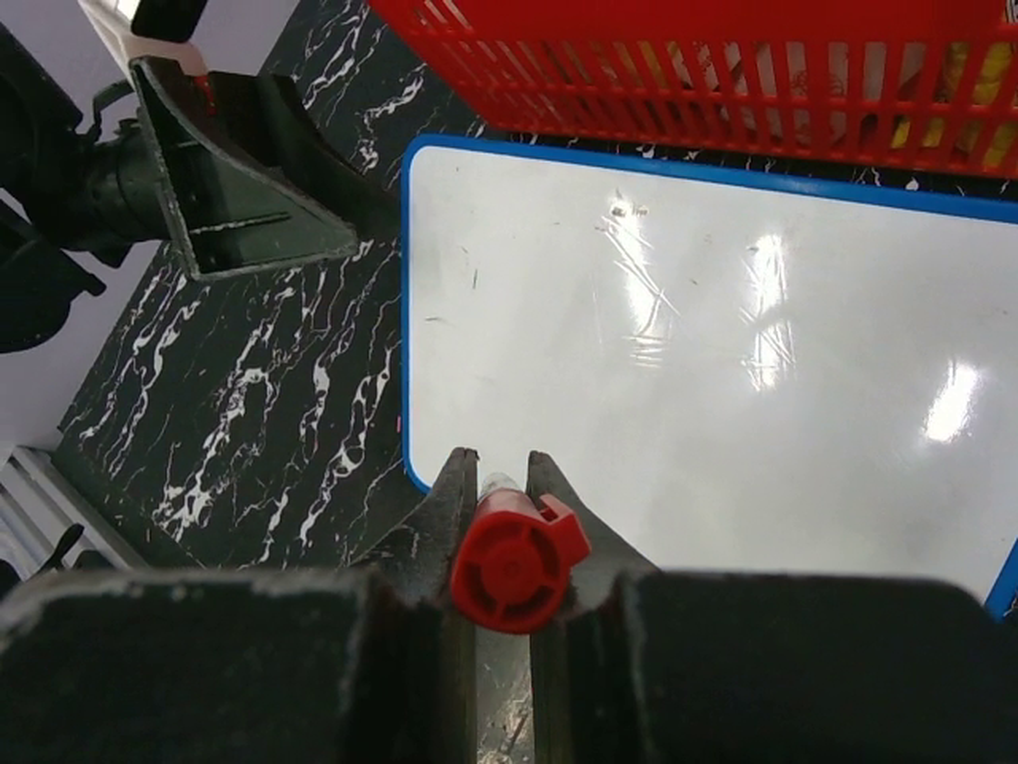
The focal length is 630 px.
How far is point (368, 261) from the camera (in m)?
0.514
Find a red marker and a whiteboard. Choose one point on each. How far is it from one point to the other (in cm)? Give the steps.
Red marker: at (520, 548), depth ~ 7.8 cm
Whiteboard: at (761, 365), depth ~ 23.7 cm
Difference in the image plane ~ 9.7 cm
Depth difference = 23.7 - 7.8 = 15.9 cm
Distance = sqrt(difference in the image plane**2 + depth difference**2) = sqrt(9.7**2 + 15.9**2) = 18.6 cm
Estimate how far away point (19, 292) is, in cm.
31.7
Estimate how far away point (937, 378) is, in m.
0.204
